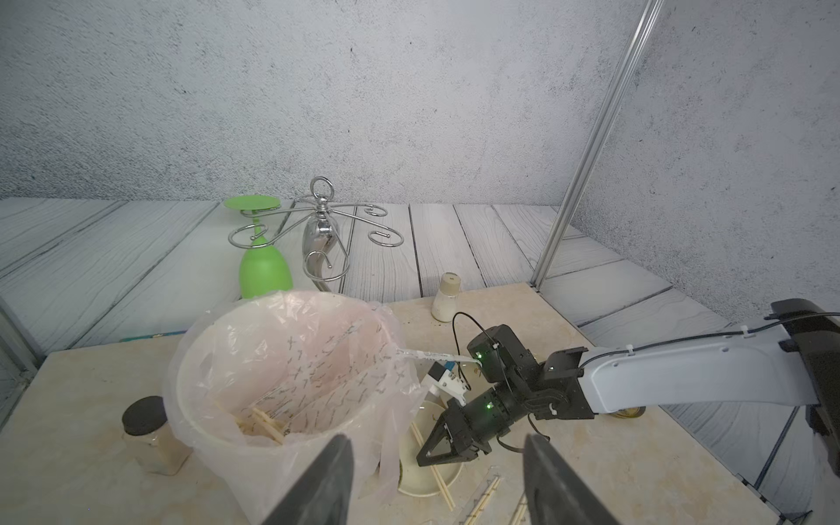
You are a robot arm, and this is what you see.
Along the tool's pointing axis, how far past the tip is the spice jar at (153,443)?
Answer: 16.8 cm.
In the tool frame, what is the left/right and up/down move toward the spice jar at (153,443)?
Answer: 33.3 cm to the left; 23.6 cm down.
